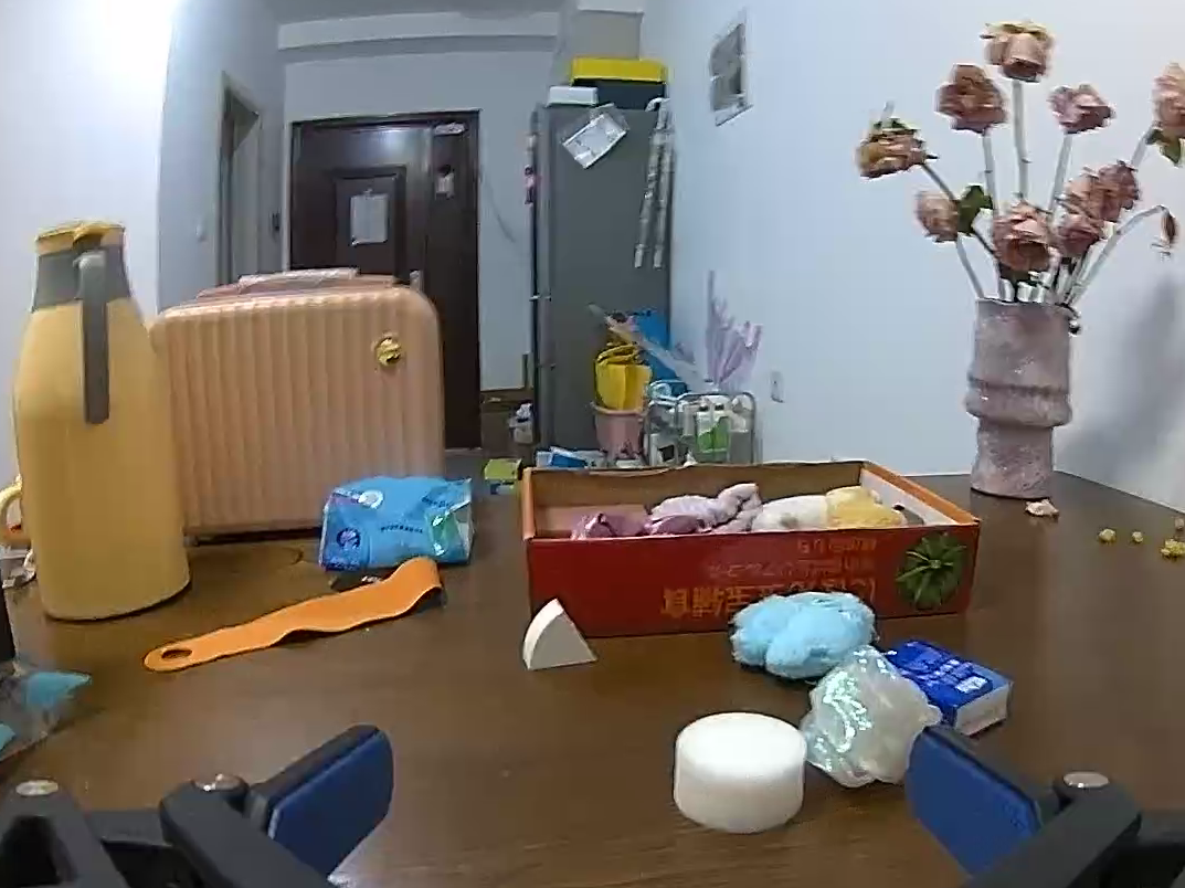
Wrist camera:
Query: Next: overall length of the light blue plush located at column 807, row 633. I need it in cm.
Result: 9 centimetres
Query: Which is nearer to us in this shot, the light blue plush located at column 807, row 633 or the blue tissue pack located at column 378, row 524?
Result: The light blue plush
